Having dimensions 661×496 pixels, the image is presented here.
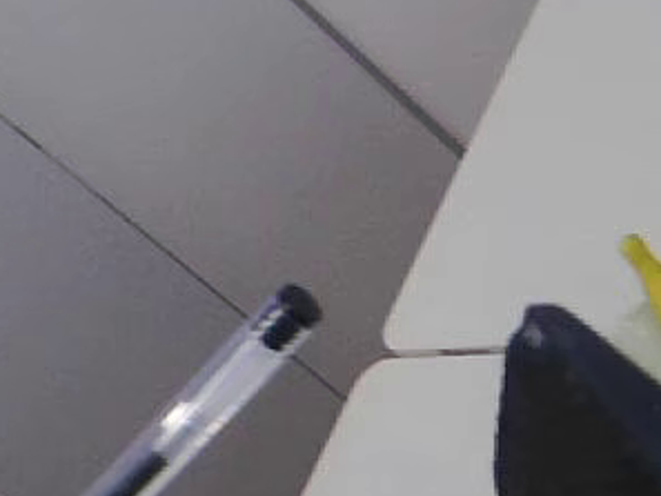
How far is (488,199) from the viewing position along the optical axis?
105.2cm

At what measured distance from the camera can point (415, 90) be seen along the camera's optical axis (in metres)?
1.79

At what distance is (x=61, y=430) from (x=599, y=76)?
0.80 m

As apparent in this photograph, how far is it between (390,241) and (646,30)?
811mm

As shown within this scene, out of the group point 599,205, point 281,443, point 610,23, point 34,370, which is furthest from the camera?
point 281,443

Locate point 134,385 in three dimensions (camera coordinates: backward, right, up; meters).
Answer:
(-1.503, -0.267, -0.187)

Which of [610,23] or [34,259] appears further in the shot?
[34,259]

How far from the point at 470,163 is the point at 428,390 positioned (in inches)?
11.38

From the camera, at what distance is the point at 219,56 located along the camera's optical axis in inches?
64.39

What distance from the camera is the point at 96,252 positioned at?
4.977 ft

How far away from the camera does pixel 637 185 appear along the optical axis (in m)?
0.90

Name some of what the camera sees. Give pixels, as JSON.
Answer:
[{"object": "clear pen", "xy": [156, 457]}]

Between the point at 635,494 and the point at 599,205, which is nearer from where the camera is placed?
the point at 635,494

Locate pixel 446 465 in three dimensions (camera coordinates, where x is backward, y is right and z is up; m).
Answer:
(-0.850, 0.084, -0.159)

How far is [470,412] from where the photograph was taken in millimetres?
868

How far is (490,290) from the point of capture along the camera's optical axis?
95.6 cm

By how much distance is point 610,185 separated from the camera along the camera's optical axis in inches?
36.47

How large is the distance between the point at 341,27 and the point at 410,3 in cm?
16.8
